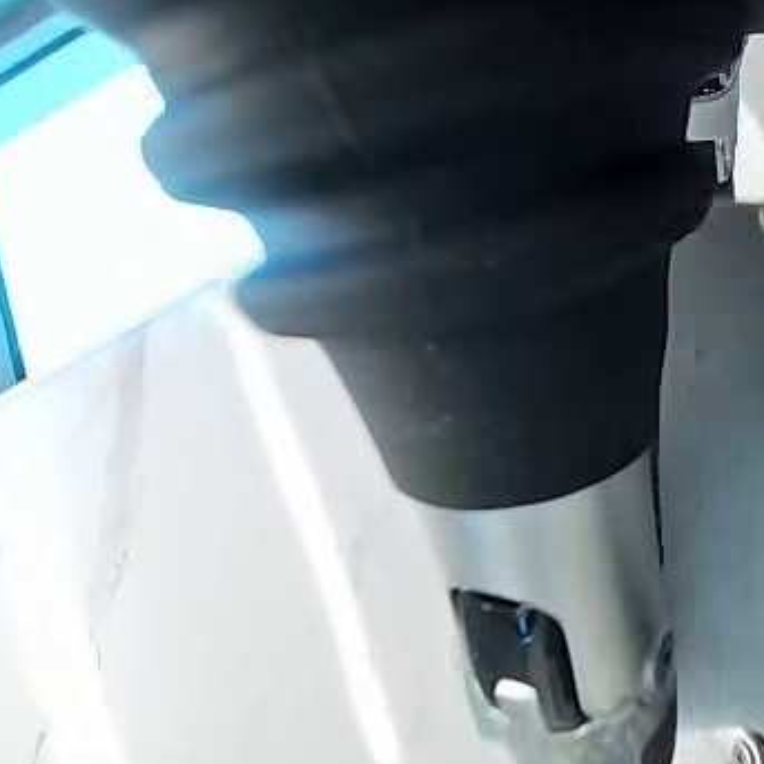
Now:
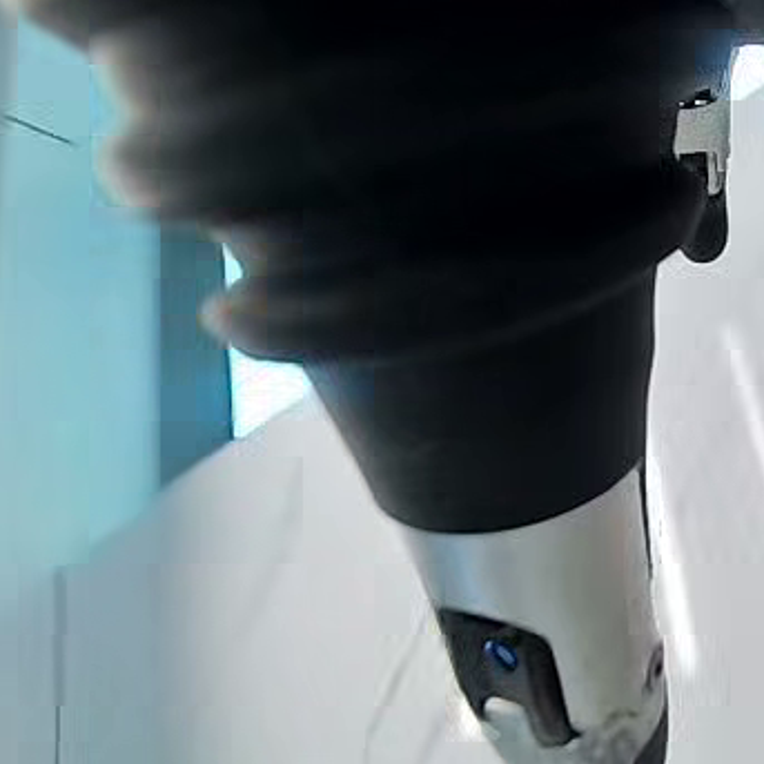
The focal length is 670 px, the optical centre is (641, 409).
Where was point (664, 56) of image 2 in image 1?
on the gripper
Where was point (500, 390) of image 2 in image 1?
on the gripper
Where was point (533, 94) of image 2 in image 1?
on the gripper
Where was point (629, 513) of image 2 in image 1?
on the gripper
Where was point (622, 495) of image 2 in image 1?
on the gripper
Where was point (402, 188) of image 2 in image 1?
on the gripper
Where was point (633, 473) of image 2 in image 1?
on the gripper
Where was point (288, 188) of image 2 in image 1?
on the gripper
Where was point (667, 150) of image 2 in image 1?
on the gripper
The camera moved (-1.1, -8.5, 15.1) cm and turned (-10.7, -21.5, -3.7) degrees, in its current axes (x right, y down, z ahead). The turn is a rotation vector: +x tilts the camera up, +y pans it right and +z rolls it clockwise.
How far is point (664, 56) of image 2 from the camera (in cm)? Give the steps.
Match in image 1: it moves with the camera, so can't triangulate
Depth ≈ 5.4 cm
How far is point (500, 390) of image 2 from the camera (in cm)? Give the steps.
Match in image 1: it moves with the camera, so can't triangulate
Depth ≈ 5.1 cm
